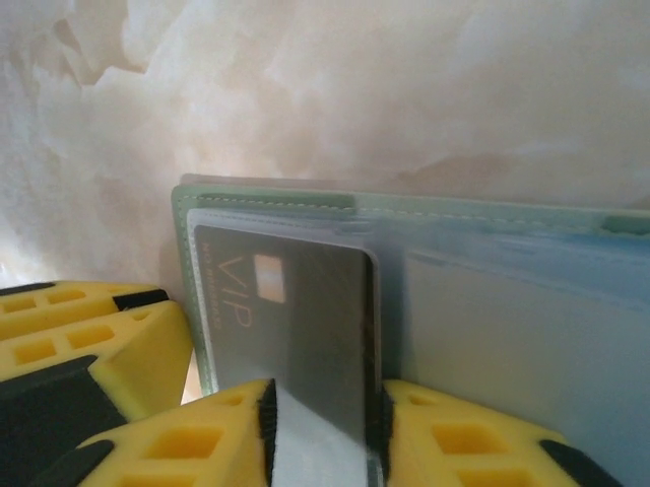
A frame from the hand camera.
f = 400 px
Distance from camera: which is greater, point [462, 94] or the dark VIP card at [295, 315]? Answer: dark VIP card at [295, 315]
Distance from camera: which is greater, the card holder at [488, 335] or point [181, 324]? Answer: point [181, 324]
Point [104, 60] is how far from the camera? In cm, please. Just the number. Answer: 11.9
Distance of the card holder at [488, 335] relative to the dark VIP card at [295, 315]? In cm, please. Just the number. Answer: 4.1
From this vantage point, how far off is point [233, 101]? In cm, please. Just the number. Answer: 9.7
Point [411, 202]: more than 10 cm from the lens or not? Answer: no
